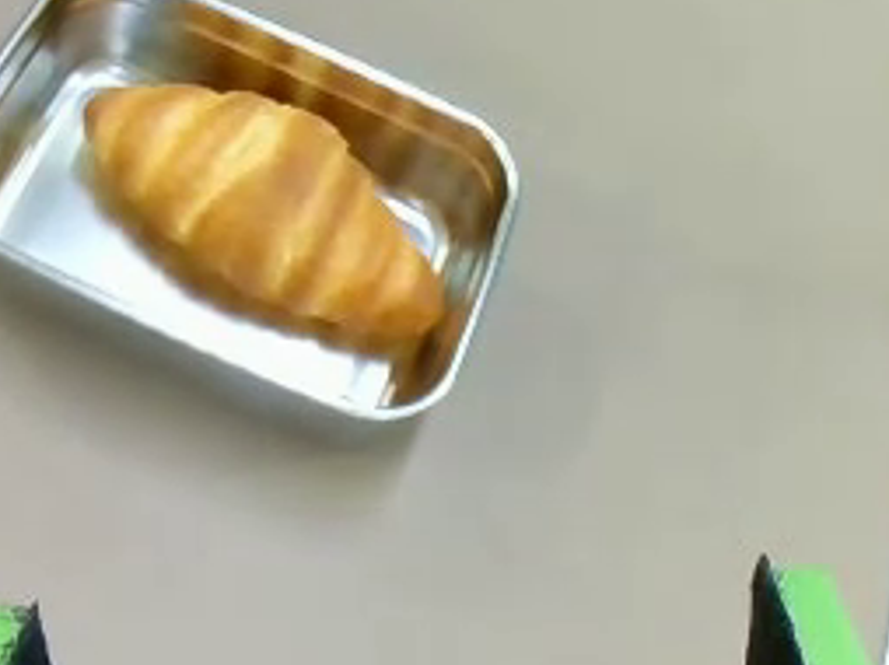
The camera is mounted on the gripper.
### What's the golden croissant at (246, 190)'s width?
2.8 inches

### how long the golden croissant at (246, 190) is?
5.2 inches

